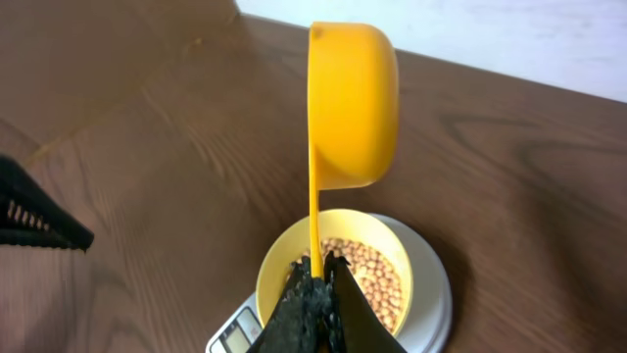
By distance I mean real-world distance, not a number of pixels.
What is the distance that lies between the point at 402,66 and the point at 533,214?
0.965 ft

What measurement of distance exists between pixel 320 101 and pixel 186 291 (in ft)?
1.138

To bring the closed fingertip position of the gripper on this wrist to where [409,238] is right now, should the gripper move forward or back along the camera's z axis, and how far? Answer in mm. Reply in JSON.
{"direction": "forward", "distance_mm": 186}

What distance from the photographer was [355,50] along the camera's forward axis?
0.107m

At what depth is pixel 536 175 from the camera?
0.318 meters

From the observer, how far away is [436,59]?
0.478 meters

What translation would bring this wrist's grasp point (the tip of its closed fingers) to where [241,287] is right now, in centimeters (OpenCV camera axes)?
(-7.6, 9.0, 25.7)

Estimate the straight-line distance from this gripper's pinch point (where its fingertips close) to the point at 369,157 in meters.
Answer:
0.048

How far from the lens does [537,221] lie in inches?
11.44

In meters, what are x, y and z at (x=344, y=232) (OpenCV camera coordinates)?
(0.029, 0.050, 0.277)

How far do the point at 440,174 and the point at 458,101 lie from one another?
120mm

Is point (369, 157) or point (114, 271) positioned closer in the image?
point (369, 157)

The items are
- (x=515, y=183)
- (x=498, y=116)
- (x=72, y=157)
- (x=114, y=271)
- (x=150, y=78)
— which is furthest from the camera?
(x=150, y=78)

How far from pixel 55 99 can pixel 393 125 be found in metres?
0.877

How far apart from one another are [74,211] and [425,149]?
0.588 m

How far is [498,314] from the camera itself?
257 mm

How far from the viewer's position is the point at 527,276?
0.876 ft

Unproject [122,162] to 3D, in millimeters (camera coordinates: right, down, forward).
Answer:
(-357, -24, 601)

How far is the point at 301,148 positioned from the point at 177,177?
21.3 cm

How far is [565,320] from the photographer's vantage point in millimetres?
241

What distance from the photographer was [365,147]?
10.7 cm

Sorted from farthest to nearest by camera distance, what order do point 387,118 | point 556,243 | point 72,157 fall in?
1. point 72,157
2. point 556,243
3. point 387,118

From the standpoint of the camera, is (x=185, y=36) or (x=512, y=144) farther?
(x=185, y=36)

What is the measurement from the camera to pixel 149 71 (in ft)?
2.658

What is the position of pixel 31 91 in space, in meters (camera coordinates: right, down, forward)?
(-0.609, -0.182, 0.689)

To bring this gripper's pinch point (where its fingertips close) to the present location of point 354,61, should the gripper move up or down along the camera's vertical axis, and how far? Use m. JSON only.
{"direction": "up", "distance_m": 0.072}
